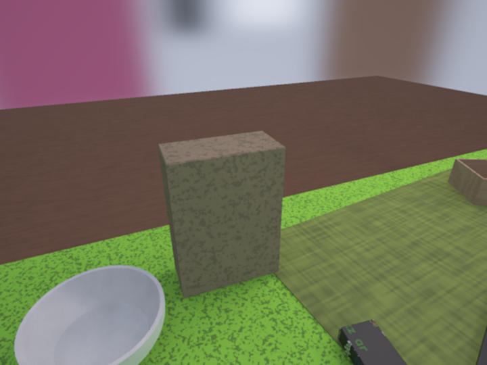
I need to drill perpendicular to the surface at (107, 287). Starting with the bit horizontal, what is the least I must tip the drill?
28 deg
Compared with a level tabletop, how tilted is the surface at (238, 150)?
2 deg
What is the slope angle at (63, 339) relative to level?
1 deg
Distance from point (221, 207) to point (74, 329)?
13.6 cm
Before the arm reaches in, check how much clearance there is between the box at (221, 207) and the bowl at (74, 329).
1.7 cm
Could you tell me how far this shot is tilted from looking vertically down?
63 deg
